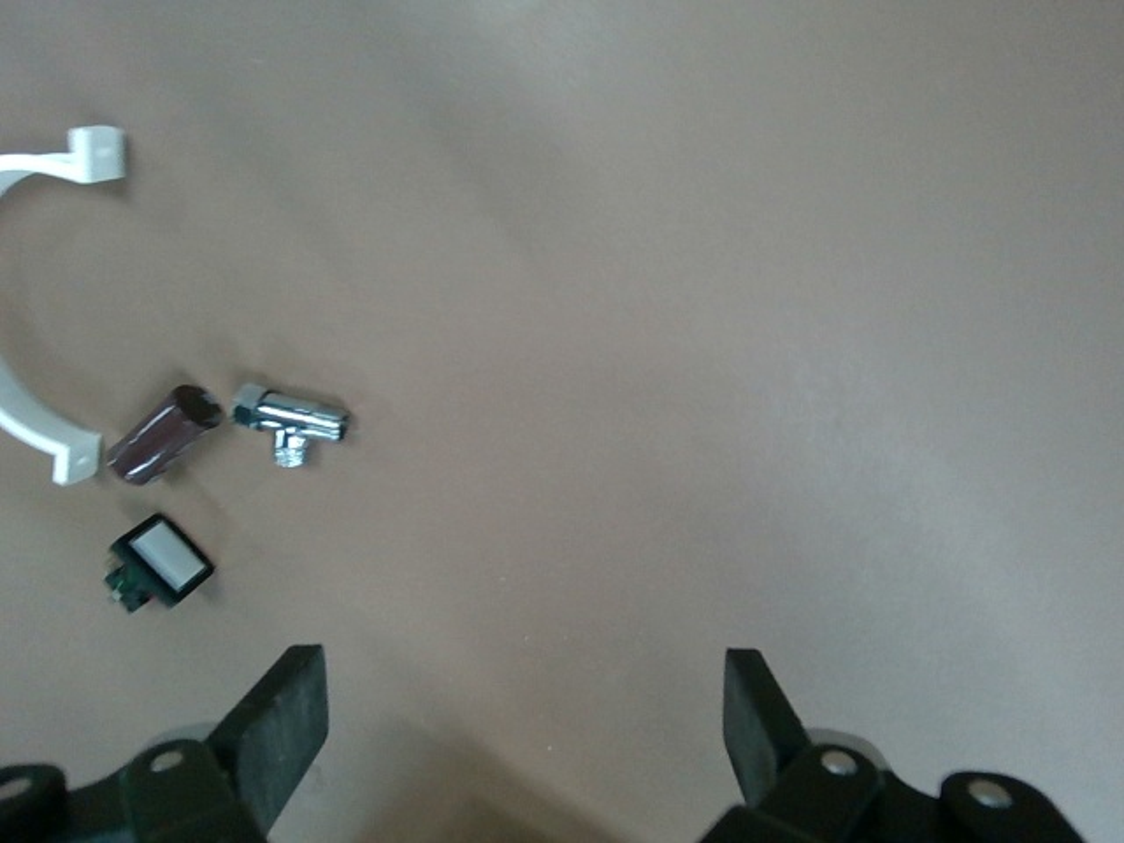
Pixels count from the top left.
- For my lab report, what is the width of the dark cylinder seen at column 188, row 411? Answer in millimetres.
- 26 millimetres
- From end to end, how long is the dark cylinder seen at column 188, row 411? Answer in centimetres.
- 6.6 centimetres
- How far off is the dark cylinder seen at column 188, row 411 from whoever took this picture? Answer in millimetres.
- 366 millimetres
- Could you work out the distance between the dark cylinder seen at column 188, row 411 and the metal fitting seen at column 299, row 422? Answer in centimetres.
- 6.1 centimetres
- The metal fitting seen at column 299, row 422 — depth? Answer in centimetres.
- 36.5 centimetres
